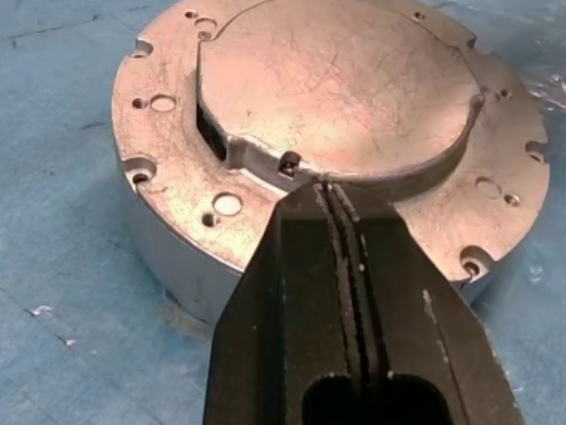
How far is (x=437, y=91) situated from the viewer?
13.7 cm

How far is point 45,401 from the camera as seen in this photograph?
0.11 meters

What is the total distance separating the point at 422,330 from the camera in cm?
6.5

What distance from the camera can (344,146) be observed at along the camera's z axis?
0.12 meters

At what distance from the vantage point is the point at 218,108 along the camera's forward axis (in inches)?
4.77

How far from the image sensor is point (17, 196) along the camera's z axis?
0.14 metres

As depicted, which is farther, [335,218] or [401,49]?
[401,49]

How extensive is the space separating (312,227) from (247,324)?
0.02m

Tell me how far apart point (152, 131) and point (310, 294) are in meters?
0.07

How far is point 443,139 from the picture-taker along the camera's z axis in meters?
0.12

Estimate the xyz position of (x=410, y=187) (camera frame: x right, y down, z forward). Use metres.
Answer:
(0.026, -0.005, 0.120)

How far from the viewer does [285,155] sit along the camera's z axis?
0.382 feet

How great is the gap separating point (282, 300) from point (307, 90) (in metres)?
0.07

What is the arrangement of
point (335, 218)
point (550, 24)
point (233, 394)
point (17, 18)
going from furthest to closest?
point (550, 24) → point (17, 18) → point (335, 218) → point (233, 394)

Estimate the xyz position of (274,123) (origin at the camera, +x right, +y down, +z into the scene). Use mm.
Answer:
(-2, -19, 121)

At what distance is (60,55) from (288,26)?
0.09 meters

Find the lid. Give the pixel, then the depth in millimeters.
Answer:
(331, 90), 132 millimeters

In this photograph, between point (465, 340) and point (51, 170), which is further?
point (51, 170)
